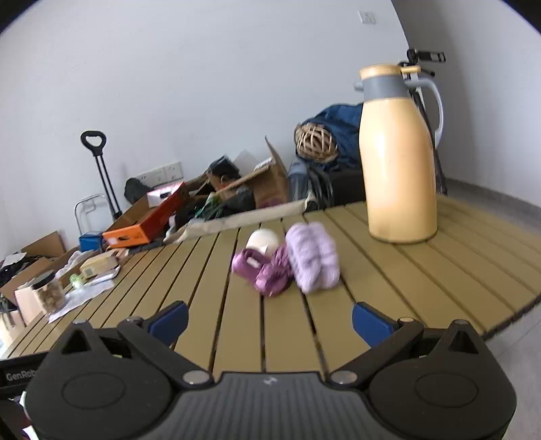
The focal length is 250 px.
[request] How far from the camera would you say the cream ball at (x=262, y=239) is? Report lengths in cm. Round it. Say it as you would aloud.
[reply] forty-four centimetres
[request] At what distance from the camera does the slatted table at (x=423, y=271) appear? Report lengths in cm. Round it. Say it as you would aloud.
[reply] thirty-two centimetres
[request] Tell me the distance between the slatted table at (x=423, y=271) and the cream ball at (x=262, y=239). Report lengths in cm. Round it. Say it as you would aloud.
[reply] twenty-seven centimetres
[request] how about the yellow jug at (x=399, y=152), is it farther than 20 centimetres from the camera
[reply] yep
